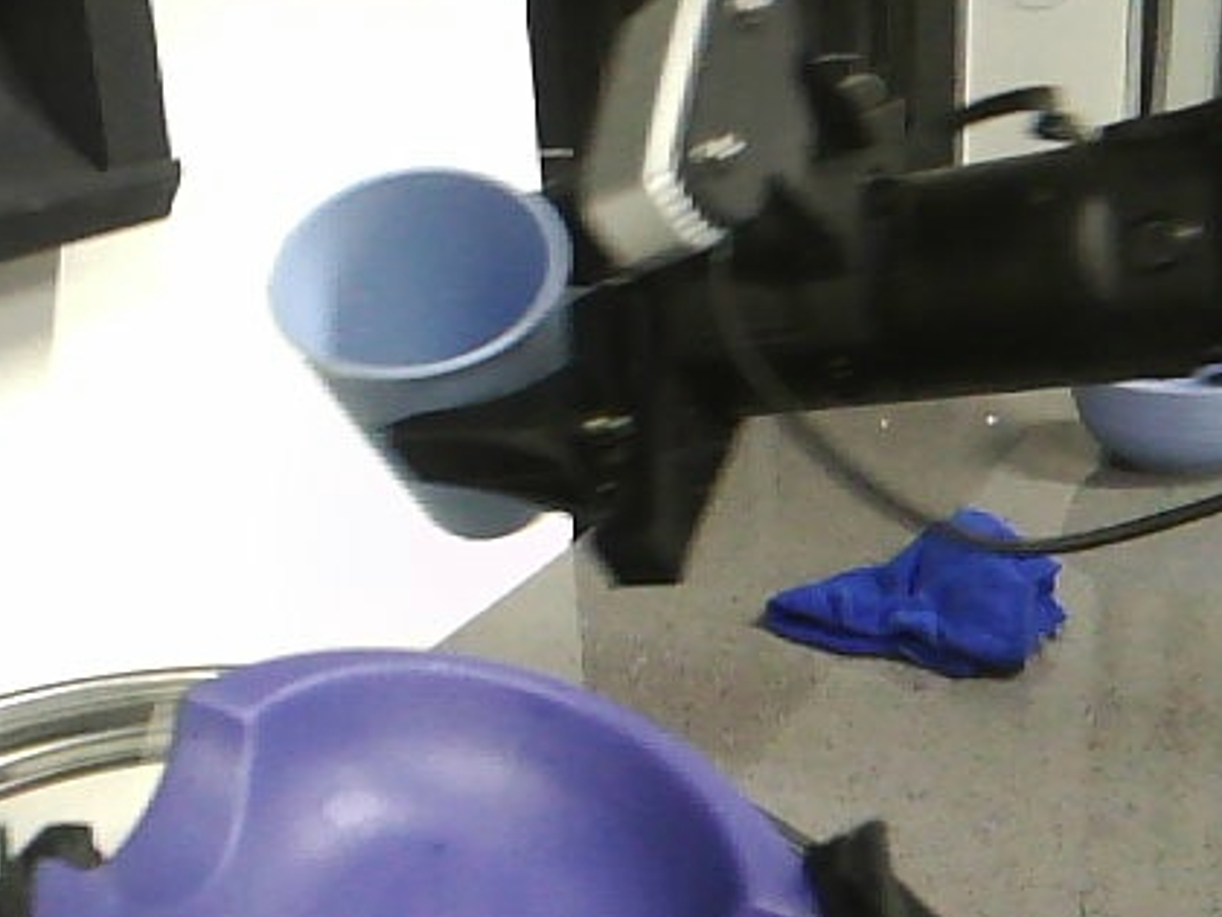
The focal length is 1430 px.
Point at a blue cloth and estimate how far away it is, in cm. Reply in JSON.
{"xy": [923, 592], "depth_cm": 82.2}
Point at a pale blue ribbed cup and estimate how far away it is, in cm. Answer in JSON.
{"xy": [414, 298], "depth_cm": 42.7}
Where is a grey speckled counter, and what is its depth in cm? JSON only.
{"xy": [1156, 854], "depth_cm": 62.5}
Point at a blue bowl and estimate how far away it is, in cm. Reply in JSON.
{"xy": [1191, 414], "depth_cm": 95.8}
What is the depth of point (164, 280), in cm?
65.4
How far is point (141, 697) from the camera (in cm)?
22.6
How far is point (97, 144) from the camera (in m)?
0.53
